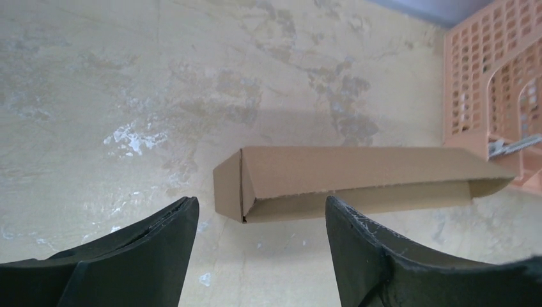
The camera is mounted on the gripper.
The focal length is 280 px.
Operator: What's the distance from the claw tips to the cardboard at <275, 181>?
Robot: 2.1 inches.
